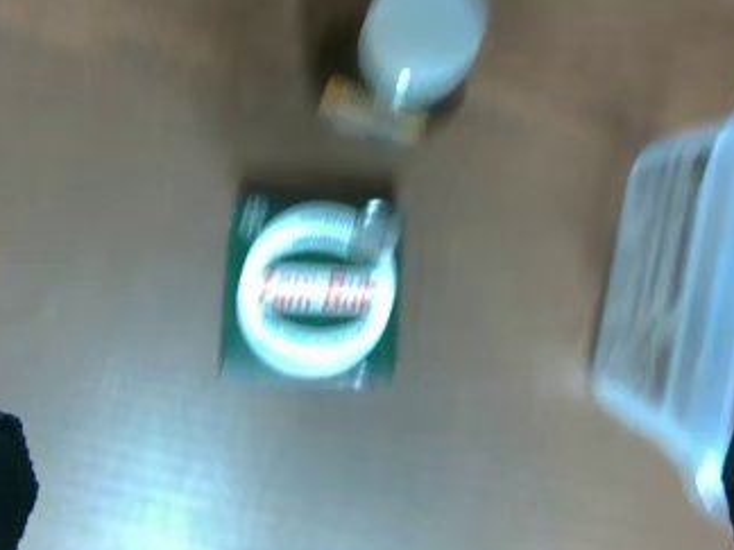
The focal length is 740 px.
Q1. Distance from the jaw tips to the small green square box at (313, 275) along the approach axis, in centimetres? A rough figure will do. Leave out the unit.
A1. 16

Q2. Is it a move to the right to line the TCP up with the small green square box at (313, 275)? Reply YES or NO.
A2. NO

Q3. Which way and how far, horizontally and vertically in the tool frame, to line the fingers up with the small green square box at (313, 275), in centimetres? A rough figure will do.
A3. 2 to the left, 7 down

